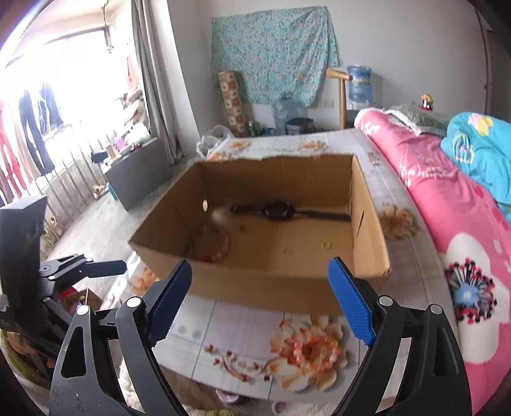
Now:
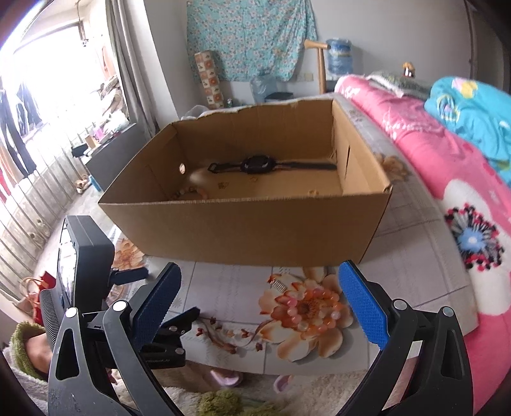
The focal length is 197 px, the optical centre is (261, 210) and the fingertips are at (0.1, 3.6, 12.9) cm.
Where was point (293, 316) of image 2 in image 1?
[297, 356]
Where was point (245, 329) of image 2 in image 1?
[256, 363]
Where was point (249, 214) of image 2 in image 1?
[268, 282]
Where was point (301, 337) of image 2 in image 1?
[303, 373]
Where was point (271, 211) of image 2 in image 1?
[286, 283]
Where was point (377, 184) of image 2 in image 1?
[381, 264]
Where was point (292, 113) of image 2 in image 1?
[313, 166]
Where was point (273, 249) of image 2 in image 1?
[286, 302]
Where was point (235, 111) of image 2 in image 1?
[260, 159]
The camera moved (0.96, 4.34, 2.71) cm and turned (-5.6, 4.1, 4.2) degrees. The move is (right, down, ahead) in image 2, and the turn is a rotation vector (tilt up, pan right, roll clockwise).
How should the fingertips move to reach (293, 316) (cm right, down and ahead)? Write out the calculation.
Same point in image 1: (297, 356)
Lens distortion: too large to triangulate
Depth ≈ 16.5 cm
Right of the camera ≈ 3.0 cm
Down from the camera ≈ 10.0 cm
From the fingertips = (right, down, depth) - fingertips = (3.0, 10.0, 16.5) - (0.1, 3.6, 12.9) = (2.9, 6.4, 3.6) cm
Between the fingers? no
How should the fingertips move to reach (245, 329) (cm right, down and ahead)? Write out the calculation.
Same point in image 1: (256, 363)
Lens distortion: too large to triangulate
Depth ≈ 16.8 cm
Right of the camera ≈ -1.6 cm
Down from the camera ≈ 11.7 cm
From the fingertips = (right, down, depth) - fingertips = (-1.6, 11.7, 16.8) - (0.1, 3.6, 12.9) = (-1.7, 8.1, 3.9) cm
Between the fingers? no
